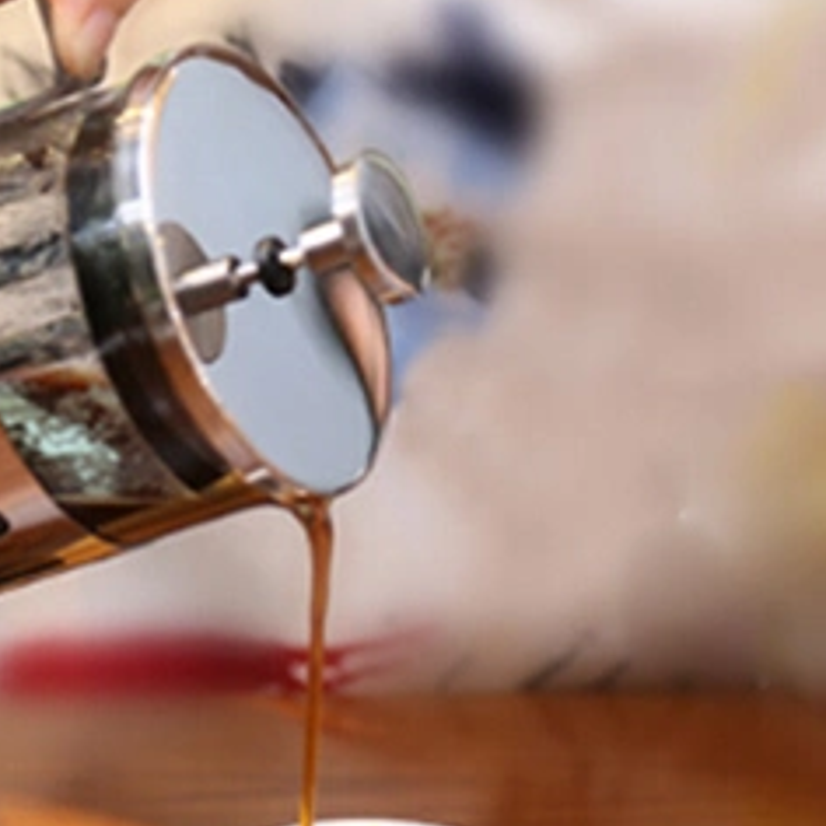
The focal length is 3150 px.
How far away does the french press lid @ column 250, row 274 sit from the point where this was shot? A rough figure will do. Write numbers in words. Six hundred nine millimetres.
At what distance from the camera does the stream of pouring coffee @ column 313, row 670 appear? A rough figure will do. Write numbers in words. Six hundred eighty-nine millimetres.
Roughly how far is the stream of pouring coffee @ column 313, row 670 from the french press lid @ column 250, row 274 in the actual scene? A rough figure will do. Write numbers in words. One hundred thirteen millimetres.
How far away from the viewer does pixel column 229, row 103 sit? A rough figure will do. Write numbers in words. Six hundred twenty-five millimetres.
